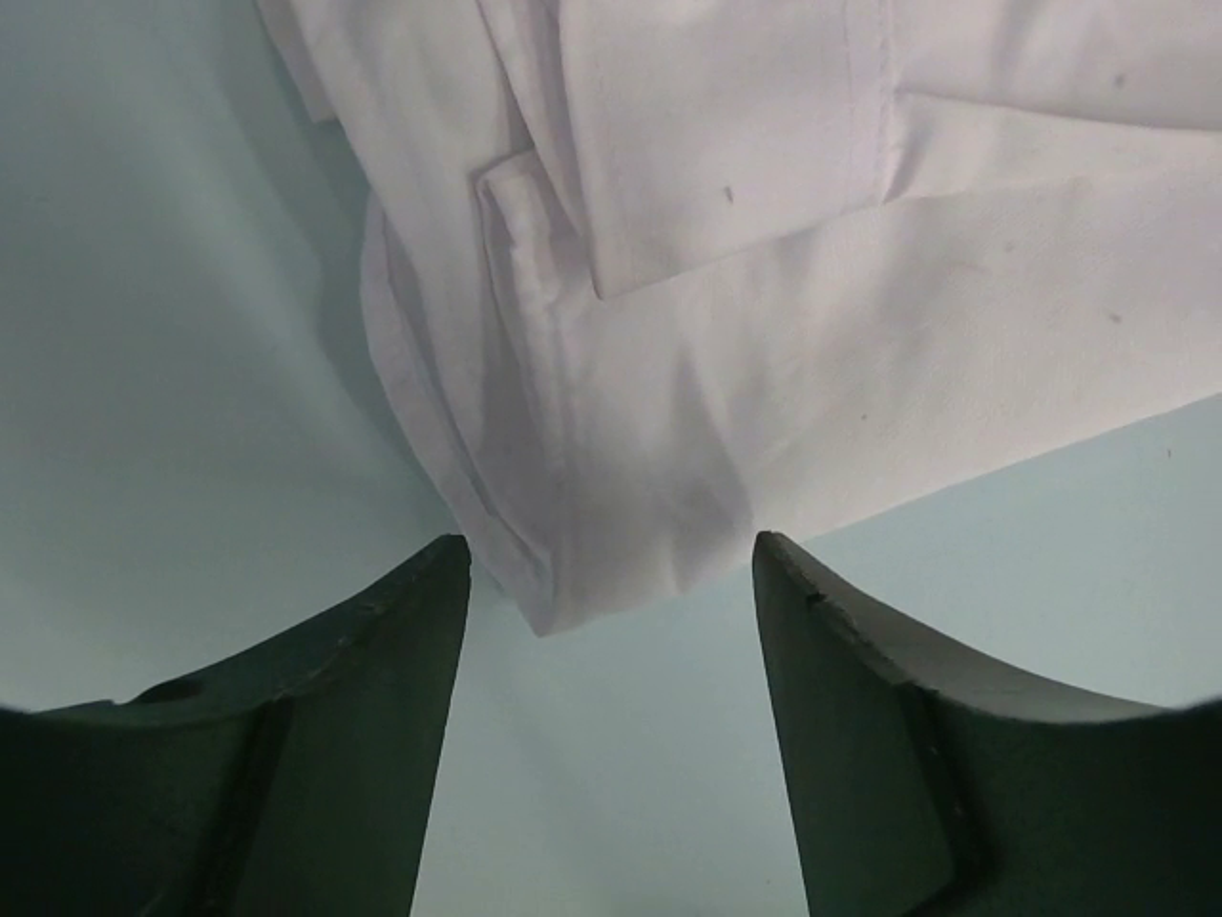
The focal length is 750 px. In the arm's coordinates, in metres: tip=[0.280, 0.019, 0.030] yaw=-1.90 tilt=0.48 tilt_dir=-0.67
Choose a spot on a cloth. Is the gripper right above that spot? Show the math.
Cloth: at (799, 367)
Going straight down, the gripper lands at: (611, 537)
Offset right in the image ~ 0.038 m
Offset up in the image ~ 0.032 m
Image right, in the arm's axes = (cos(yaw), sin(yaw)) = (cos(-1.90), sin(-1.90)) = (-0.323, -0.946)
Image up, in the arm's axes = (-sin(yaw), cos(yaw)) = (0.946, -0.323)
Move = offset right * image right + offset up * image up = 0.038 * (-0.323, -0.946) + 0.032 * (0.946, -0.323) = (0.018, -0.046) m
Target = tip + move = (0.280, 0.019) + (0.018, -0.046) = (0.298, -0.027) m
Length of the move = sqrt(0.018**2 + (-0.046)**2) = 0.049 m
Lined up (within 0.02 m)? 0.049 >= 0.02, so no
